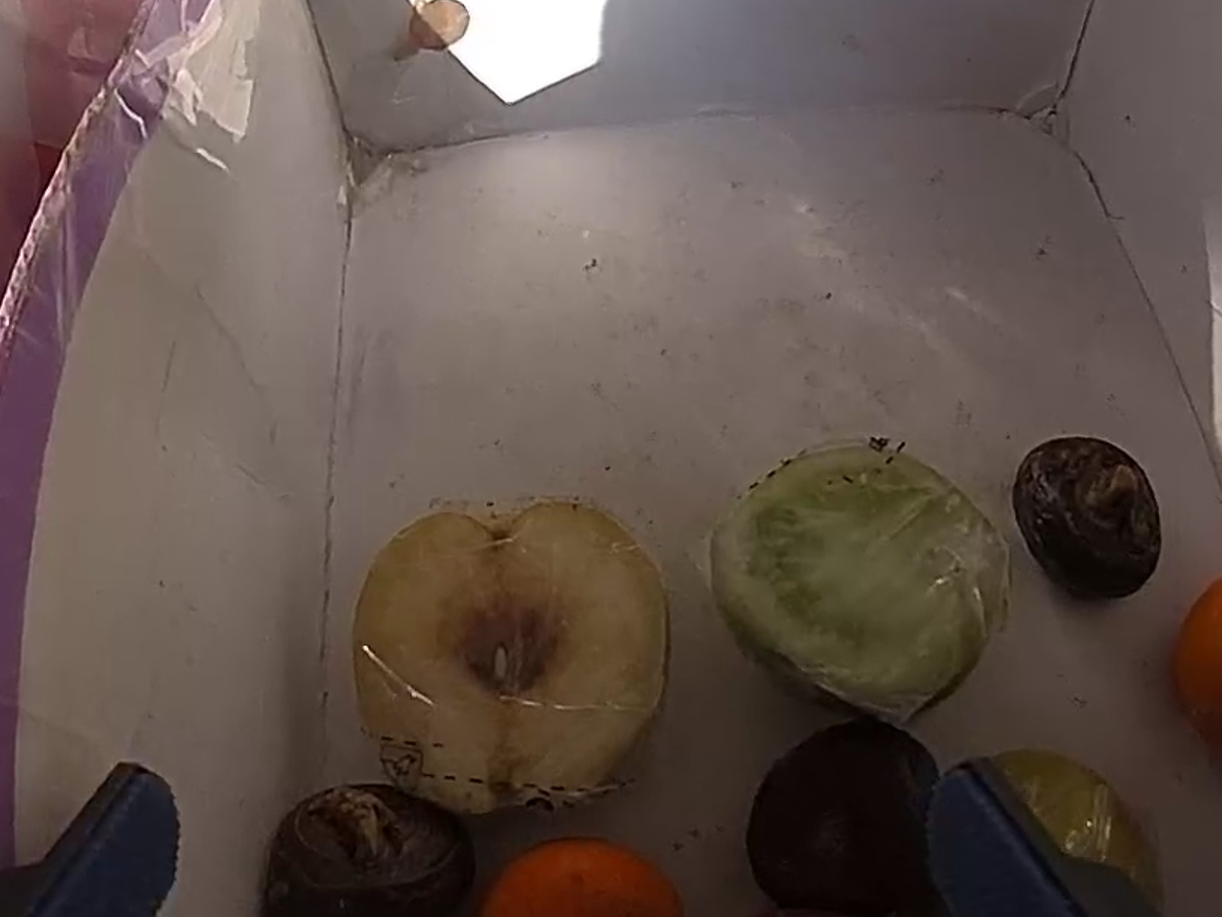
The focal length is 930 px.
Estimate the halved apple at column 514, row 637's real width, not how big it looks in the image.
6.1 cm.

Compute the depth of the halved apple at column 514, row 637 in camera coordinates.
17.5 cm.

